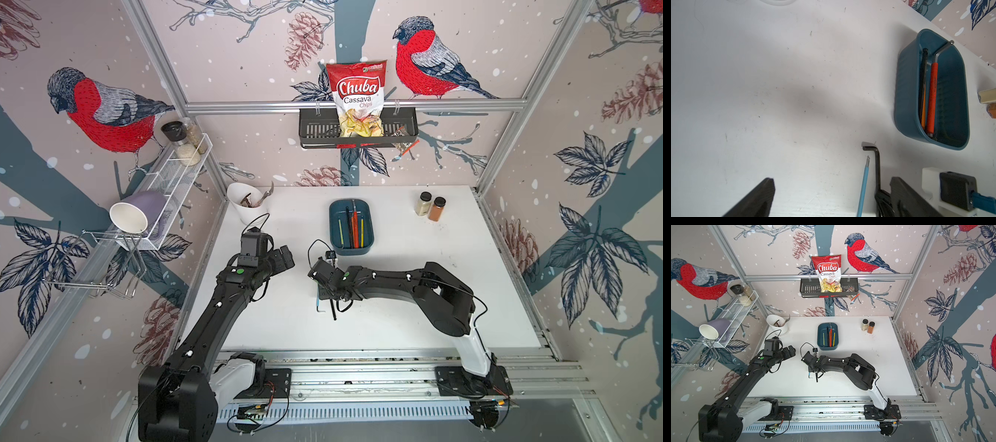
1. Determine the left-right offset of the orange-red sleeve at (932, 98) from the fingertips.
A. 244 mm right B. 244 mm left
A
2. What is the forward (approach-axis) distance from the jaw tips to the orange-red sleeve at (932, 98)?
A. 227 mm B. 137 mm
A
